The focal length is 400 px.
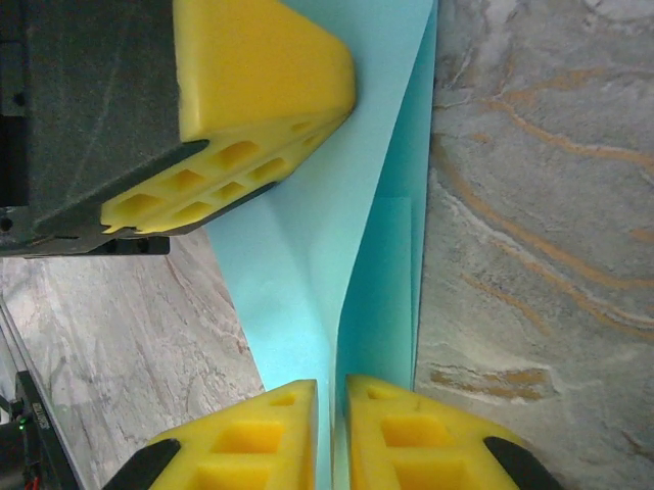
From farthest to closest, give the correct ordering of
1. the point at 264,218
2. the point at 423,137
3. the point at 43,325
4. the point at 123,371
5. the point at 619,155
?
the point at 43,325 → the point at 123,371 → the point at 264,218 → the point at 423,137 → the point at 619,155

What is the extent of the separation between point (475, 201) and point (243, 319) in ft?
0.28

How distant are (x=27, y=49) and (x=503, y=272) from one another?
3.83 inches

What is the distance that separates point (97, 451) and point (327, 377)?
0.769ft

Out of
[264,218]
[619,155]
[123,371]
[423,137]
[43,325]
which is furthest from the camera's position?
[43,325]

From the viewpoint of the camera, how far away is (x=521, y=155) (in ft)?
0.23

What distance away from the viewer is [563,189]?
66 mm

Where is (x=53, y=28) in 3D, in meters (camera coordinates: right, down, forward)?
(-0.050, -0.040, 0.072)

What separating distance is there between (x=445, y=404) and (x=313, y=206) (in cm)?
5.7

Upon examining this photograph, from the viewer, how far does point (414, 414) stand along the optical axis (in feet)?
0.23

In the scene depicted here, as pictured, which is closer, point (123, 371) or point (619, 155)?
point (619, 155)

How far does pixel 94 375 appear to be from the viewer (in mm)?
256

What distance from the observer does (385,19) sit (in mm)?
87

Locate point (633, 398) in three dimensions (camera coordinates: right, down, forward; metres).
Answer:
(0.047, 0.024, 0.061)

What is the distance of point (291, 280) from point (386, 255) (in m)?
0.04

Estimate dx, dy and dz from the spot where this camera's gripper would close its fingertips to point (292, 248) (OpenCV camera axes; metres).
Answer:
(-0.011, -0.035, 0.021)

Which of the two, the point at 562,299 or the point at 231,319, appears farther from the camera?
the point at 231,319

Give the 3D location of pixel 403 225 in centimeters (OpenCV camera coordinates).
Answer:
(1.6, -0.4, 8.7)

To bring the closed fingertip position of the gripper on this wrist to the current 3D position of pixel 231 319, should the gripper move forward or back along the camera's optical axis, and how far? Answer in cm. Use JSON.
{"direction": "forward", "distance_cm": 4.6}

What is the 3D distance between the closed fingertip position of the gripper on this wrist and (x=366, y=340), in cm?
1.5

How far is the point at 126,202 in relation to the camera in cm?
8.5

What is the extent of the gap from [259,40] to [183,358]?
0.13m

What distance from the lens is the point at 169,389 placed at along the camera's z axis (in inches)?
6.97

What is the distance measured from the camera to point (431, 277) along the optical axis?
0.276ft

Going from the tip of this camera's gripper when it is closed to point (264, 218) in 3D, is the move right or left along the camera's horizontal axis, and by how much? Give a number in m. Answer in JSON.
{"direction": "left", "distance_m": 0.021}

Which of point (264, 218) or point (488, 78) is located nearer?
point (488, 78)

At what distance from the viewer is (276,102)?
3.02 inches
